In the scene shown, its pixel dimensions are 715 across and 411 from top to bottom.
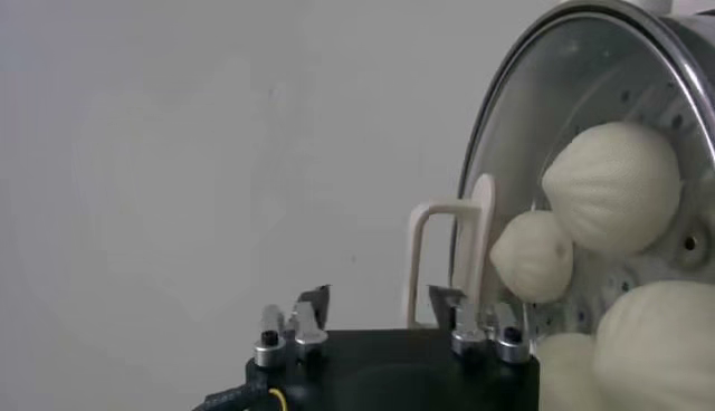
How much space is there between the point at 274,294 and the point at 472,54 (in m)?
0.45

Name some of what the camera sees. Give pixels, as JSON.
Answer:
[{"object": "cover", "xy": [582, 102]}]

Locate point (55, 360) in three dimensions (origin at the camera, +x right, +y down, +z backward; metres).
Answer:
(-0.474, 0.234, -0.563)

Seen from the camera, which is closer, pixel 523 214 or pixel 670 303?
pixel 670 303

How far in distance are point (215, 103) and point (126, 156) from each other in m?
0.15

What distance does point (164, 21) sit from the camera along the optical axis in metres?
0.51

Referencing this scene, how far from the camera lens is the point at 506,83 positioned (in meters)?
0.27

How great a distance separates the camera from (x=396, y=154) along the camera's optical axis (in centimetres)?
52.2

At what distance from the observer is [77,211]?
0.54 m

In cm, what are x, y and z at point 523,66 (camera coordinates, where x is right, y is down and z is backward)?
(11.0, -9.6, -24.7)

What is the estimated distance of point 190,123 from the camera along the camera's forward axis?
1.720 ft

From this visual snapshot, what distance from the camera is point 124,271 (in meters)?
0.55

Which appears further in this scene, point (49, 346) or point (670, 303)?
point (49, 346)

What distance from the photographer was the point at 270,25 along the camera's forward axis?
0.51 metres

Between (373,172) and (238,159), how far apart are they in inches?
7.68

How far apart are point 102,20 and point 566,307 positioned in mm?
671

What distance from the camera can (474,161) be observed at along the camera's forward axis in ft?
1.07

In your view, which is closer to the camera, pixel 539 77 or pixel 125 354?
pixel 539 77
